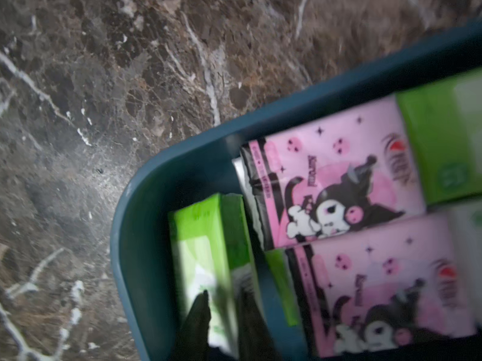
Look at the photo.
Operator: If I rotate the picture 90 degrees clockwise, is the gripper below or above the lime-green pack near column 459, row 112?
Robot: Above.
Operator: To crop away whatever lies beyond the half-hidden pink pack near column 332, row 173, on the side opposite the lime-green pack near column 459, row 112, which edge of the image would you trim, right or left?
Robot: Left.
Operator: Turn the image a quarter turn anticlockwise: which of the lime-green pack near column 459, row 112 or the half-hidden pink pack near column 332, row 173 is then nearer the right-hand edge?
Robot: The half-hidden pink pack.
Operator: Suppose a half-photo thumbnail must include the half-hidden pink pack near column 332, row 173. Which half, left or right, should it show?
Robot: Right.
